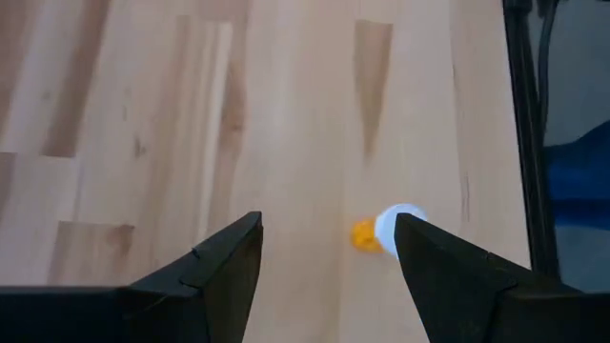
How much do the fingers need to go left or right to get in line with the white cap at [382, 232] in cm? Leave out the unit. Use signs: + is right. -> +2.6
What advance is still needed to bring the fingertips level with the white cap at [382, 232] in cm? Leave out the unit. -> 3.4
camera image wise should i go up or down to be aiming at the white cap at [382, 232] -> down
